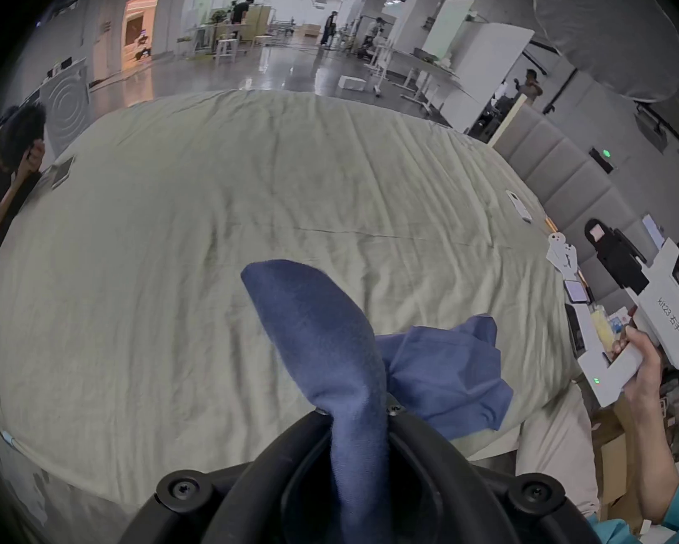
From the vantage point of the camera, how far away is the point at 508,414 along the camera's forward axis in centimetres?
26.3

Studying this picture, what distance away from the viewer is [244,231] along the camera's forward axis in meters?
0.34

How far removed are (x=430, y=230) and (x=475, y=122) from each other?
2.74 meters

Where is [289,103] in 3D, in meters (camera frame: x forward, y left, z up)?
(0.663, 0.178, 0.563)

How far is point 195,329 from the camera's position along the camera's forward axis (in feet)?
0.80

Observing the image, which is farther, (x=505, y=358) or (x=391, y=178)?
(x=391, y=178)

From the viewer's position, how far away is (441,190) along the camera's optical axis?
1.797 feet

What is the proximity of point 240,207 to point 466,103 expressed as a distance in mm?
3230

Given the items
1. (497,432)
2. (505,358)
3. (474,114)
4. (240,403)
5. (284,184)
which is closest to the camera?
(240,403)

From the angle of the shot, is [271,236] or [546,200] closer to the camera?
[271,236]

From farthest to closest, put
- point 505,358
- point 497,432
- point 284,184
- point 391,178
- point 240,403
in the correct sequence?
point 391,178, point 284,184, point 505,358, point 497,432, point 240,403

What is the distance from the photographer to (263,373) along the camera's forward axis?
23.8 centimetres

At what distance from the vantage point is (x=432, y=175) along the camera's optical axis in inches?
22.94

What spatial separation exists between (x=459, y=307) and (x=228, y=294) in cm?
35.0

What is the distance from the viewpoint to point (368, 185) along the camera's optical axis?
47.1cm

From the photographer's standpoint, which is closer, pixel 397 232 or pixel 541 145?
pixel 397 232

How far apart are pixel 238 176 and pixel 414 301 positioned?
37.9cm

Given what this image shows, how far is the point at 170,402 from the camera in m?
0.19

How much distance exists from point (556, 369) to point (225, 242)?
2.207 ft

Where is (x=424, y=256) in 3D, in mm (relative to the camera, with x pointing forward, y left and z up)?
(398, -149, 28)

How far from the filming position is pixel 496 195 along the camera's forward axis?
2.111 feet

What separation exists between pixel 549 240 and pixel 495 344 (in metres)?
0.62

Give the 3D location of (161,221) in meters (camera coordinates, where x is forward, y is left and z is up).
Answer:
(0.313, 0.289, 0.087)
